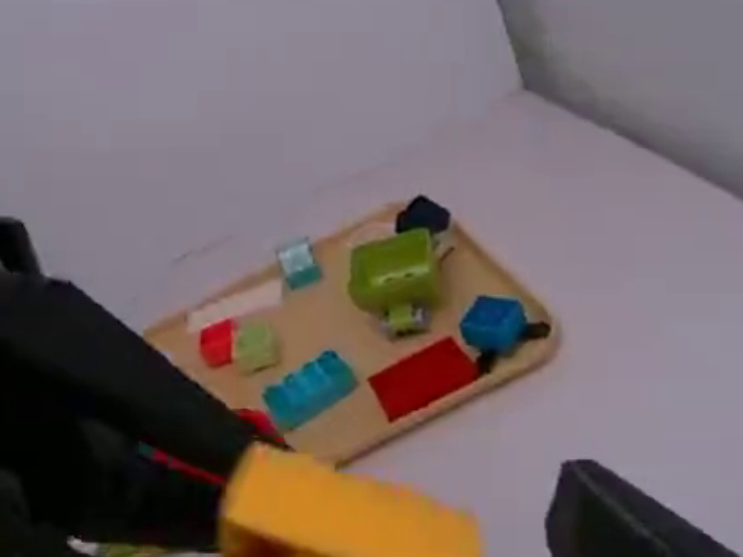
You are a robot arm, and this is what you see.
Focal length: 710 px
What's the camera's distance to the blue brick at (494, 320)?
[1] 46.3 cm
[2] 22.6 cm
1
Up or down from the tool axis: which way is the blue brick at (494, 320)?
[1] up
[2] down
2
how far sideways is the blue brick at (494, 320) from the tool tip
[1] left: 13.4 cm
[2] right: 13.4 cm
2
